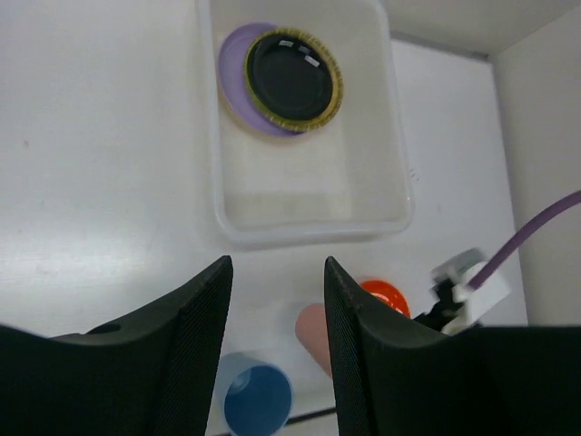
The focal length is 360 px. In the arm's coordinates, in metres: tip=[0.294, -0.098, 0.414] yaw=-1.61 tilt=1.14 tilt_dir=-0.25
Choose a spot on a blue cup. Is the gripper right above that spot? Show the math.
Blue cup: pixel (252, 391)
Spot straight below the gripper: (171, 285)
Offset right in the picture ≈ 0.113 m
Offset up in the picture ≈ -0.142 m
Picture right, in the arm's axes = (cos(yaw), sin(yaw)) = (cos(-1.61), sin(-1.61)) = (-0.039, -0.999)
Picture up, in the arm's axes = (-sin(yaw), cos(yaw)) = (0.999, -0.039)
Move = offset right × picture right + offset up × picture up = 0.113 × (-0.039, -0.999) + (-0.142) × (0.999, -0.039) = (-0.146, -0.107) m
New position = tip + move = (0.294, -0.098) + (-0.146, -0.107) = (0.148, -0.205) m
Distance to move = √((-0.146)² + (-0.107)²) = 0.181 m
Lined up (within 0.02 m)? 0.181 ≥ 0.02, so no
